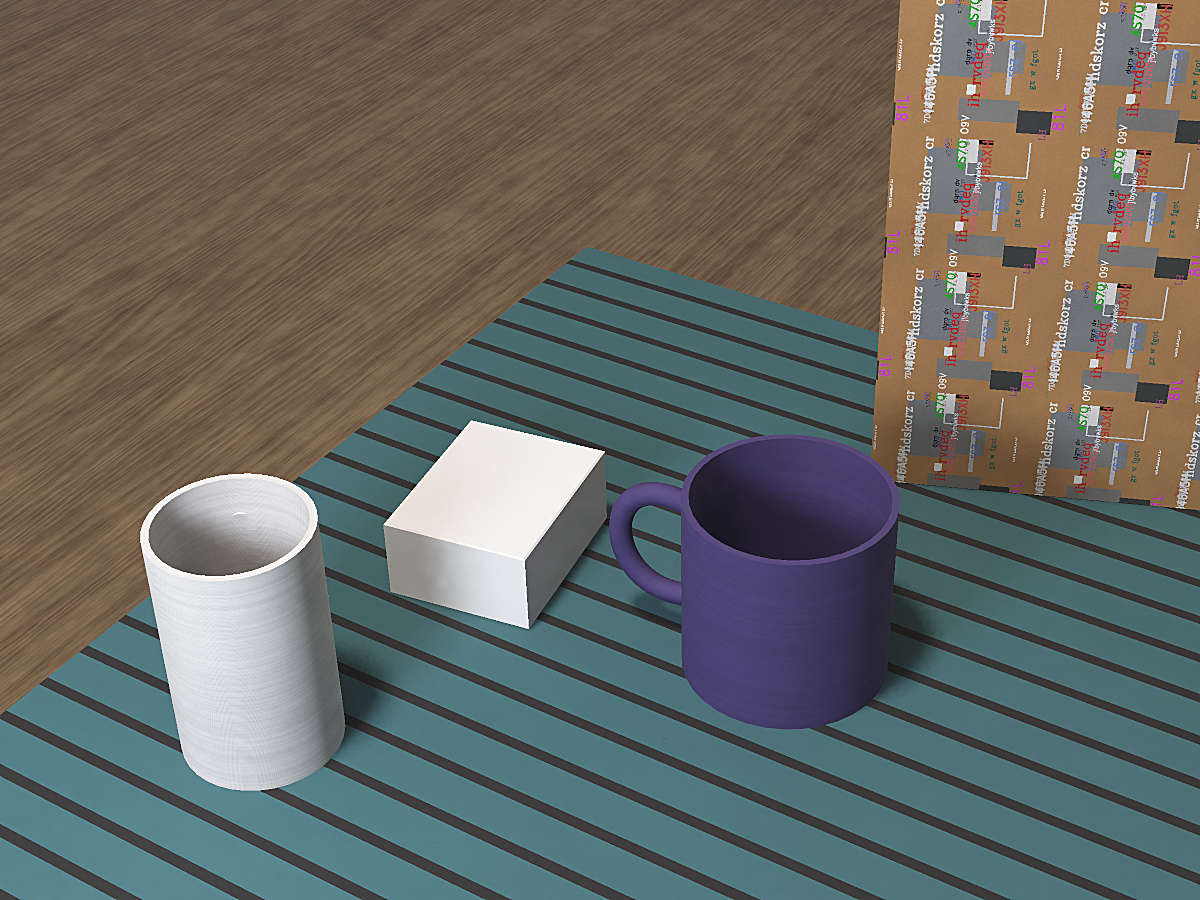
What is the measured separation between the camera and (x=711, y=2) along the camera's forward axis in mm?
3650

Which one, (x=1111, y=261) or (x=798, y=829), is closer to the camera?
(x=798, y=829)

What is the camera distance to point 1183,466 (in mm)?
932

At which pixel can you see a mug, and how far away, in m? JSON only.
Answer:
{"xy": [774, 610], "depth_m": 0.797}

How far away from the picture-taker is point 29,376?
8.856ft

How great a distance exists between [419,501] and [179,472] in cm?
167.1

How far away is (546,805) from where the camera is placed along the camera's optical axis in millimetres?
801

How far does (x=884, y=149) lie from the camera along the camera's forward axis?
3168 millimetres

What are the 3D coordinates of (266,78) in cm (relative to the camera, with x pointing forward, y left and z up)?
(343.7, 56.6, 63.0)

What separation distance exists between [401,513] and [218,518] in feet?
0.346

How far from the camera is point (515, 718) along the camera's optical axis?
0.842 metres

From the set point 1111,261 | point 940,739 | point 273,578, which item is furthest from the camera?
point 1111,261

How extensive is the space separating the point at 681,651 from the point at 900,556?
12.1cm

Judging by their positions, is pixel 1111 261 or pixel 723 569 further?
pixel 1111 261

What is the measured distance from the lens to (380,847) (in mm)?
785

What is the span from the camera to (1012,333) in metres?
0.909

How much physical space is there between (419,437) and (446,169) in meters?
2.188

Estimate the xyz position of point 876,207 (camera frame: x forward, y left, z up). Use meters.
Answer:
(3.017, -0.412, 0.361)
